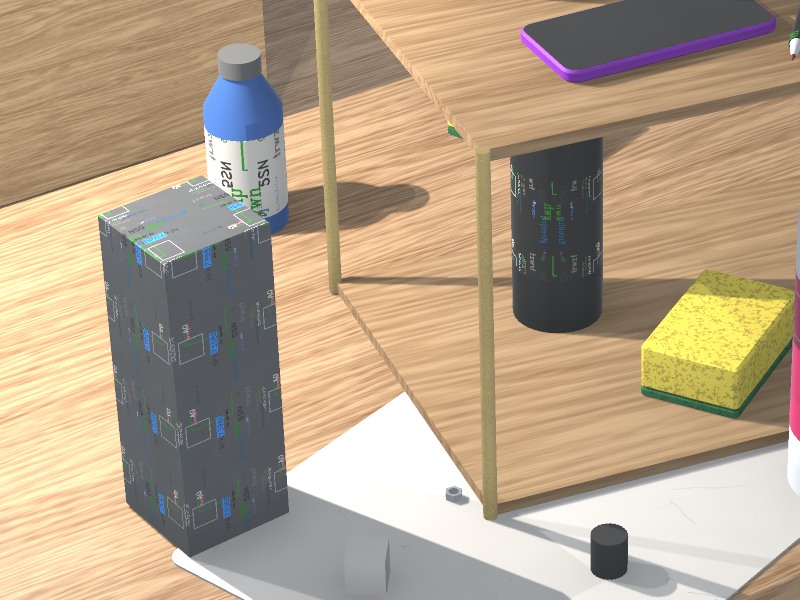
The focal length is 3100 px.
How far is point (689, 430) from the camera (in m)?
1.94
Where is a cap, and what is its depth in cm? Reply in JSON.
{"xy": [609, 551], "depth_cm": 181.9}
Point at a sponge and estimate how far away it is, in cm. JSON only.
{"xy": [718, 344], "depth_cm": 195.5}
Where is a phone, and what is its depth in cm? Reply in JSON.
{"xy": [641, 34], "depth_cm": 184.4}
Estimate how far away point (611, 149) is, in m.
2.26
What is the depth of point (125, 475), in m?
1.90
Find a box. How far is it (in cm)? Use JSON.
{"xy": [195, 363], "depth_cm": 179.6}
